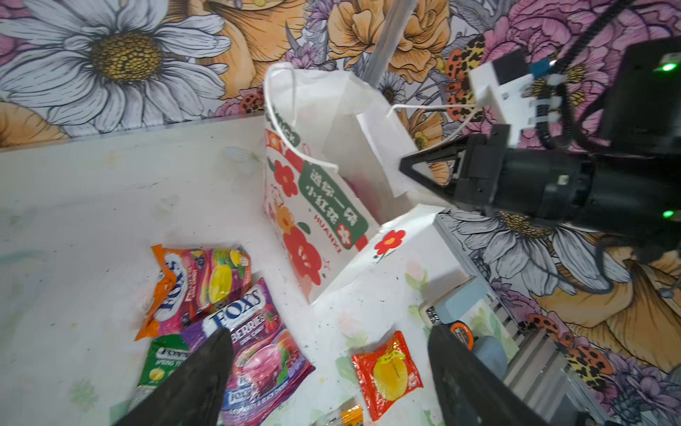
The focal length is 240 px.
Prompt: Distance from camera to the orange-and-pink packet at (x=199, y=284): does it exceed 17 centimetres? Return a boolean.
Response: True

Prompt: Which is the more distant of pixel (x=534, y=390) and pixel (x=65, y=301)?
Response: Pixel (x=534, y=390).

Prompt: How far does the orange-and-pink packet at (x=199, y=284) sit from pixel (x=227, y=142) (cm)?
Response: ~30.7 centimetres.

Prompt: From where the camera stands, is pixel (x=565, y=47) or pixel (x=549, y=141) closer?
Response: Pixel (x=549, y=141).

Prompt: Need depth of pixel (x=227, y=142) from the camera. Measure in cm.
Response: ~53.3 centimetres.

Prompt: Of pixel (x=220, y=169) and pixel (x=502, y=140), is the latter farther from the camera? Return a boolean.
Response: False

Prompt: how far is pixel (x=220, y=169) from pixel (x=502, y=140) in real life
Measure in cm.
Response: ~47.7 centimetres.

